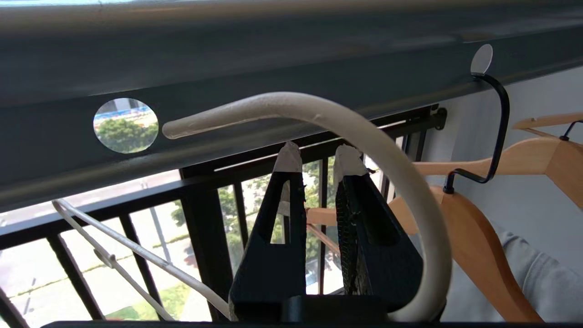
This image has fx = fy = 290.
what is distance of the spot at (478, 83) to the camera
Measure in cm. around 19.3 centimetres
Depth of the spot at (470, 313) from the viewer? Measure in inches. around 17.5 inches
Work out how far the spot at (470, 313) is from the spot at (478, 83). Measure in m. around 0.406 metres
